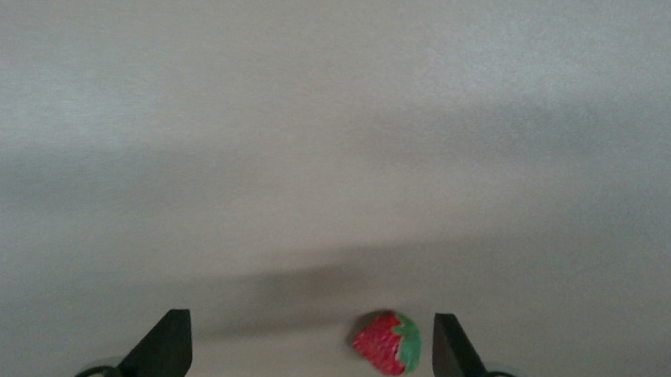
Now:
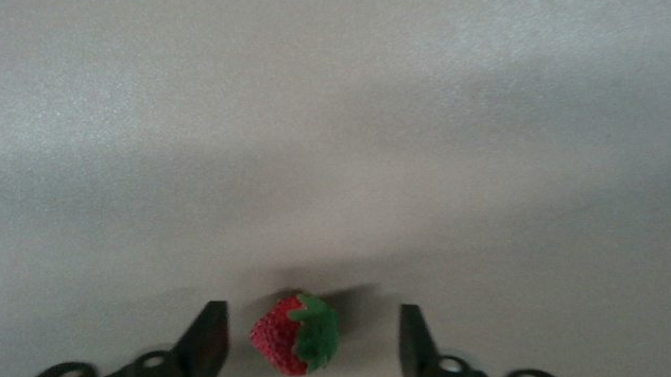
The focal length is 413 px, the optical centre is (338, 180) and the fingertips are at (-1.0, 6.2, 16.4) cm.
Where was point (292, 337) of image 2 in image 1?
[396, 347]
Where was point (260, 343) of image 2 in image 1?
[365, 350]
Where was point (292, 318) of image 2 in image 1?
[396, 332]
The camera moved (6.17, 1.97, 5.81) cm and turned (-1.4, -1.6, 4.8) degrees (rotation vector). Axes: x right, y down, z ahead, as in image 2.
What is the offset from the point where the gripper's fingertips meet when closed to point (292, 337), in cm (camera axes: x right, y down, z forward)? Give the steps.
In image 1: (396, 347)
Lens distortion: small
With the camera's turn undone = (396, 347) rotated by (1.4, 1.6, -4.8) degrees = (421, 330)
Parallax in x = 421 − 292 = 129 px
Pixels from centre = 421 − 338 = 83 px
Depth = (focal length × move right − pixels from centre × move ahead) ÷ parallax = (413 × 6.17 − 83 × 5.81) ÷ 129 = (2548.21 − 482.23) ÷ 129 = 2065.98 ÷ 129 = 16.0 cm
Right of the camera = (x − centre x) × depth ÷ focal length = (292 − 338) × 16.0 ÷ 413 = -1.8 cm
Down from the camera = (y − centre y) × depth ÷ focal length = (337 − 180) × 16.0 ÷ 413 = 6.1 cm
Offset = (right, down, depth) − fingertips = (-1.8, 6.1, 16.0) − (-1.0, 6.2, 16.4) = (-0.8, -0.1, -0.4) cm
Between the fingers? yes
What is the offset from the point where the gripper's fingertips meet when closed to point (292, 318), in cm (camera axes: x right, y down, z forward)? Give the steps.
In image 1: (396, 332)
Lens distortion: small
With the camera's turn undone = (396, 332) rotated by (1.4, 1.6, -4.8) degrees = (419, 316)
Parallax in x = 419 − 292 = 127 px
Pixels from centre = 419 − 338 = 81 px
Depth = (focal length × move right − pixels from centre × move ahead) ÷ parallax = (413 × 6.17 − 81 × 5.81) ÷ 127 = (2548.21 − 470.61) ÷ 127 = 2077.6 ÷ 127 = 16.4 cm
Right of the camera = (x − centre x) × depth ÷ focal length = (292 − 338) × 16.4 ÷ 413 = -1.8 cm
Down from the camera = (y − centre y) × depth ÷ focal length = (318 − 180) × 16.4 ÷ 413 = 5.5 cm
Offset = (right, down, depth) − fingertips = (-1.8, 5.5, 16.4) − (-1.0, 6.2, 16.4) = (-0.8, -0.7, 0.0) cm
Between the fingers? yes
